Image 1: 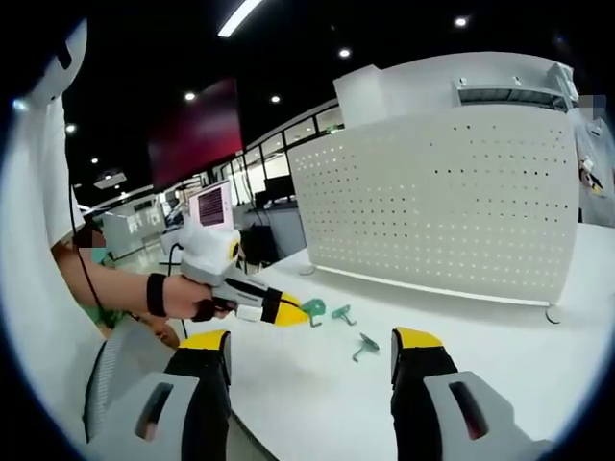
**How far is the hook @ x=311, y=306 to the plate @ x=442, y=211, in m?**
about 0.29 m

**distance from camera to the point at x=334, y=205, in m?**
about 0.51 m

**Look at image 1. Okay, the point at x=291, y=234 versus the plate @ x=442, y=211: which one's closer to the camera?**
the plate @ x=442, y=211

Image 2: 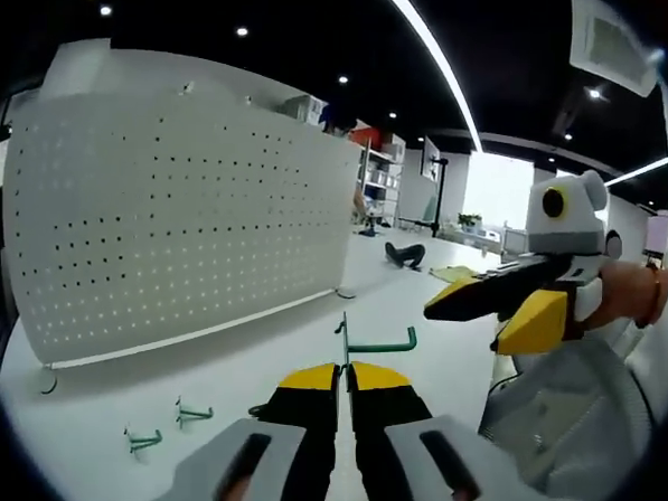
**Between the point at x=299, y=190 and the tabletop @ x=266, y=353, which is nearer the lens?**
the tabletop @ x=266, y=353

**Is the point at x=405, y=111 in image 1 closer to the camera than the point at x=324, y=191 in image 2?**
no

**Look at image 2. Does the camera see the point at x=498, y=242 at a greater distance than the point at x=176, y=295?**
yes

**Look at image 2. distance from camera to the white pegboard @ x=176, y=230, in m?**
about 0.28 m

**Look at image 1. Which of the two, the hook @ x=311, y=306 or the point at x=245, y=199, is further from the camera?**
the point at x=245, y=199

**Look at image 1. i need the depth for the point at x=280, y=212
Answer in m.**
about 2.54 m

